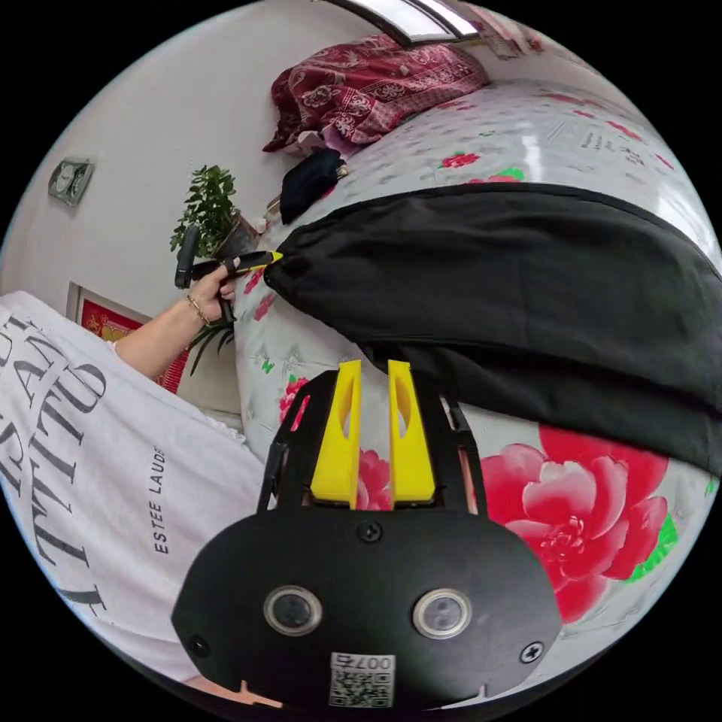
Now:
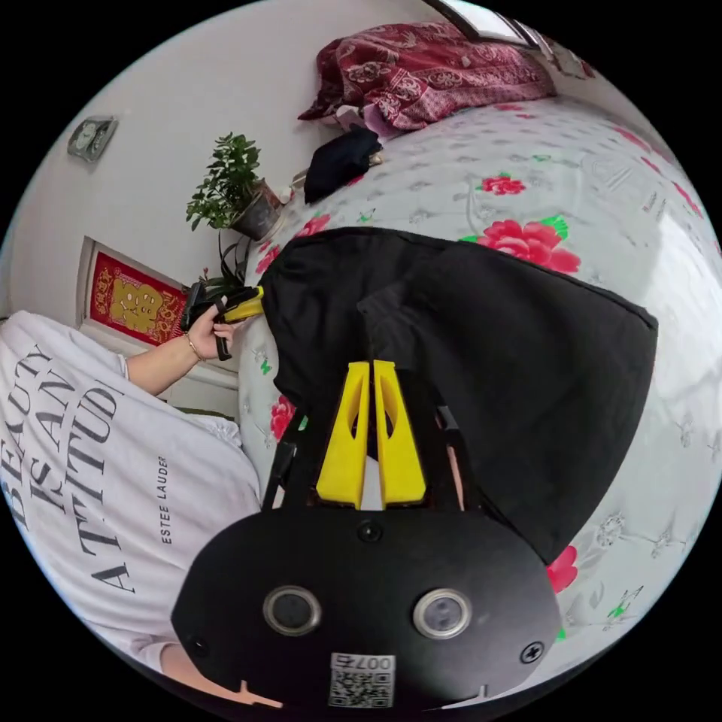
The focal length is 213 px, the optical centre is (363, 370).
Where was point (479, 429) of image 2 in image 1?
[507, 328]
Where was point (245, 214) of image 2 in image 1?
[227, 241]
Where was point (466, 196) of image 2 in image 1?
[431, 175]
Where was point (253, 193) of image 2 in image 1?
[232, 221]
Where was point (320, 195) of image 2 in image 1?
[296, 213]
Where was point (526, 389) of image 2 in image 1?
[535, 281]
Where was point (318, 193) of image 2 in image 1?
[294, 211]
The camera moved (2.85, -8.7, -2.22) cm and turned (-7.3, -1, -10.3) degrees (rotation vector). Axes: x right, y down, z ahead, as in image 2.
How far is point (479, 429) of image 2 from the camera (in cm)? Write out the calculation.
In image 1: (507, 328)
Lens distortion: too large to triangulate
Depth by eye ≈ 17.5 cm
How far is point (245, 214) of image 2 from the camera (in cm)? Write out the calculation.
In image 1: (227, 241)
Lens distortion: too large to triangulate
Depth by eye ≈ 64.0 cm
